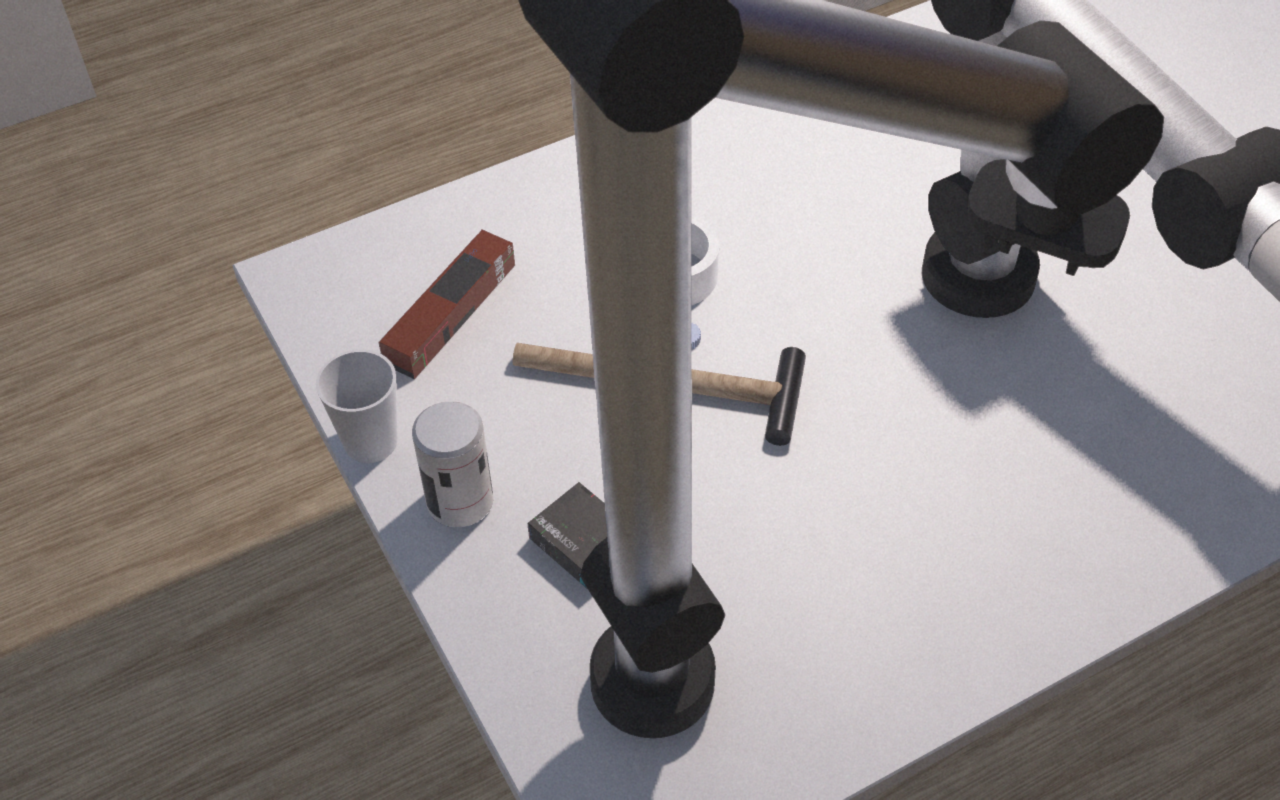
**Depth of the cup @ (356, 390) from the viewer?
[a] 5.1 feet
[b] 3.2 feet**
[a] 5.1 feet

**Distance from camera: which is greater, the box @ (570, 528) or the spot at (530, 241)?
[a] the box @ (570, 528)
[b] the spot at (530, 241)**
[b] the spot at (530, 241)

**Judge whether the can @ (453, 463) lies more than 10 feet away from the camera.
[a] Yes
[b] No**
[b] No

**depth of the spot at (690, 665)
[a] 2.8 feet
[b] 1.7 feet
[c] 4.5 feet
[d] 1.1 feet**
[c] 4.5 feet

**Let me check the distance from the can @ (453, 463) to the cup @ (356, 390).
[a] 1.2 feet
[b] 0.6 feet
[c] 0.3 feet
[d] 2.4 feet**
[b] 0.6 feet

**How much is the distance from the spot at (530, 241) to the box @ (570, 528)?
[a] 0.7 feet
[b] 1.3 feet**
[b] 1.3 feet

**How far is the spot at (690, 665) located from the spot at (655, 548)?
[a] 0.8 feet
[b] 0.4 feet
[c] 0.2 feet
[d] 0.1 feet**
[a] 0.8 feet

